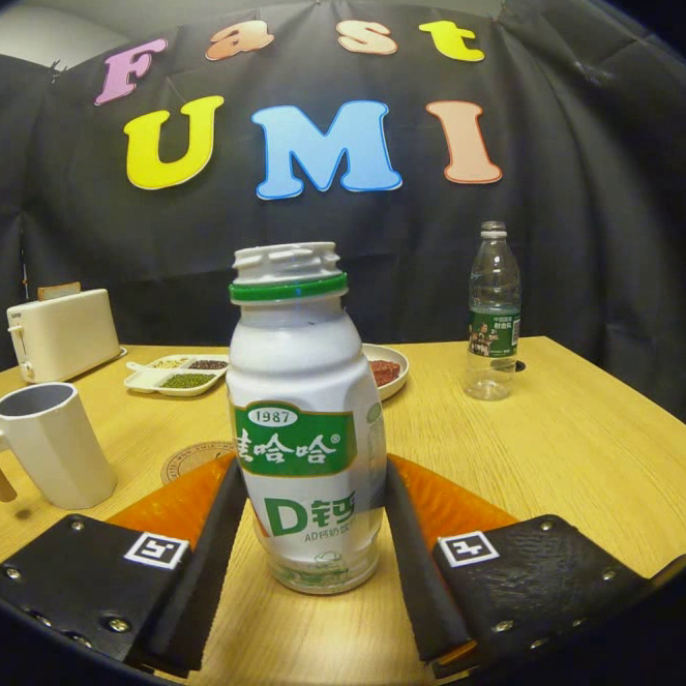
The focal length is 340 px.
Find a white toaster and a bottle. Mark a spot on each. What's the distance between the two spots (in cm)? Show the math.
White toaster: pixel (62, 327), depth ≈ 51.5 cm
Bottle: pixel (301, 387), depth ≈ 9.6 cm
Gap in the image plane ≈ 48.2 cm
Depth gap = 51.5 - 9.6 = 41.9 cm
Total distance = √(gap in the image plane² + depth gap²) = √(48.2² + 41.9²) = 63.9 cm
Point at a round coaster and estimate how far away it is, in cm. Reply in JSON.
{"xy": [172, 467], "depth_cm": 26.0}
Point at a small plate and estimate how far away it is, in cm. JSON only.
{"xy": [379, 353], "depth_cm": 50.3}
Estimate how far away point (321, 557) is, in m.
0.104
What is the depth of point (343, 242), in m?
0.791
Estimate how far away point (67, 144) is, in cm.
80.2
